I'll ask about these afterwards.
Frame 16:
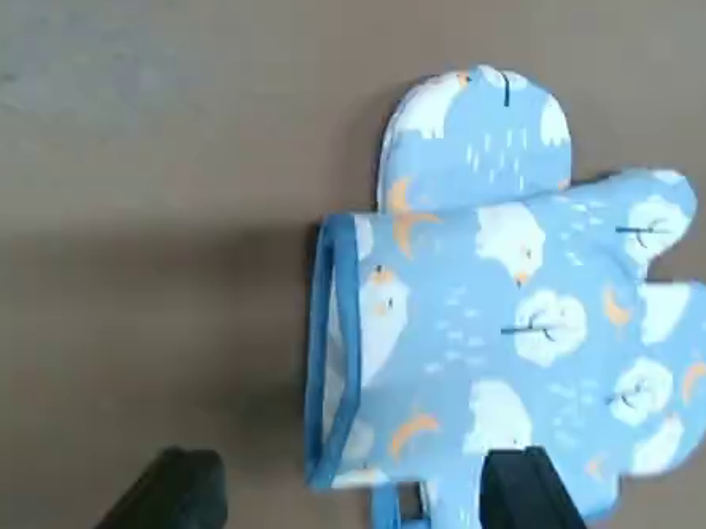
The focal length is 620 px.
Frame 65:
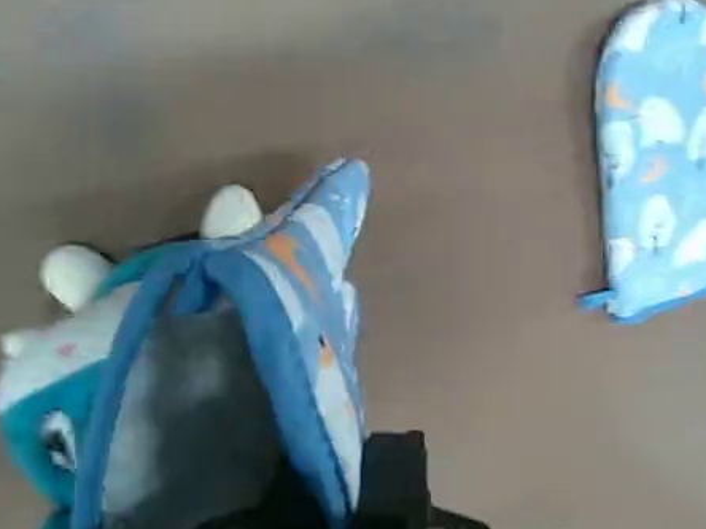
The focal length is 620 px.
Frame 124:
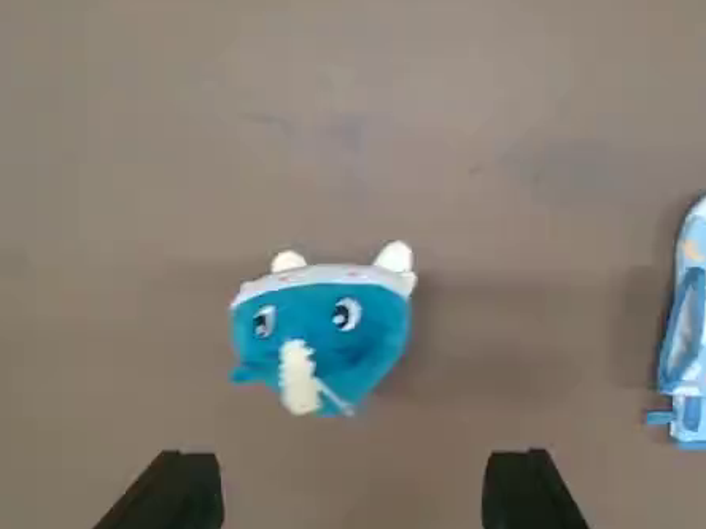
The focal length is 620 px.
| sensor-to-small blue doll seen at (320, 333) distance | 43.9 centimetres |
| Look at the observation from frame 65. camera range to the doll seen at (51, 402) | 26.3 centimetres |
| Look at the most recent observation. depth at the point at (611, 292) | 59.6 centimetres |
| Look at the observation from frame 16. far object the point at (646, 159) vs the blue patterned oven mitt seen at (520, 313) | The point at (646, 159) |
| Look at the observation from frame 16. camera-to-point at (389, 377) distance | 25.9 centimetres |
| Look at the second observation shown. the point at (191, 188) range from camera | 40.1 centimetres |
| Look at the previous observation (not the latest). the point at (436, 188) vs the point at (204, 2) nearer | The point at (204, 2) |
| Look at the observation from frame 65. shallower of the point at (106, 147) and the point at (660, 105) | The point at (106, 147) |
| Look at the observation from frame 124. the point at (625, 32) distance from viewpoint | 55.8 centimetres |
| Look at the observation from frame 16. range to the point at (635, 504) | 39.0 centimetres |
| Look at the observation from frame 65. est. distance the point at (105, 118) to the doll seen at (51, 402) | 18.2 centimetres |
